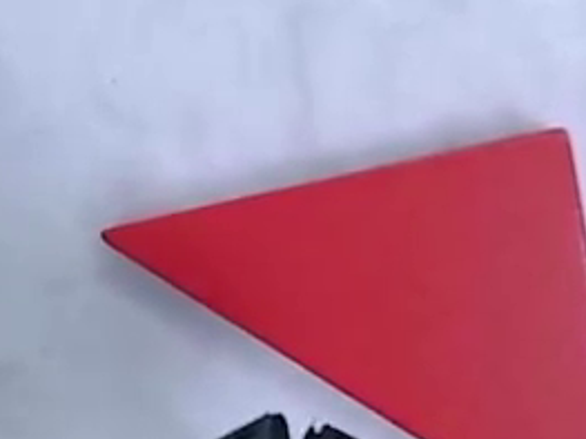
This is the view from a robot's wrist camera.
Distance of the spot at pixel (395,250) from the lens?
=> 15.5cm.
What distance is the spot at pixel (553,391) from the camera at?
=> 15.5cm.
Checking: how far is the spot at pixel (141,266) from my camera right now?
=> 15.8cm.
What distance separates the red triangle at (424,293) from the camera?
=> 15.5cm.
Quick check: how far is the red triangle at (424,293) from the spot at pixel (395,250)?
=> 0.8cm.
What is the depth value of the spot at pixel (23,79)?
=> 16.2cm.
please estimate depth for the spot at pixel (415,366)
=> 15.6cm.
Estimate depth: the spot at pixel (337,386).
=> 15.7cm.
